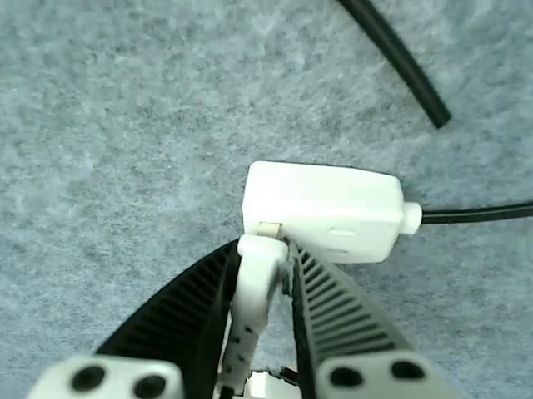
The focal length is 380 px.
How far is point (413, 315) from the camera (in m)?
0.183
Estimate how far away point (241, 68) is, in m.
0.100
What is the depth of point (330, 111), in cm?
10.7
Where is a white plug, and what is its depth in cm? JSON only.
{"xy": [348, 214], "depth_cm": 11.6}
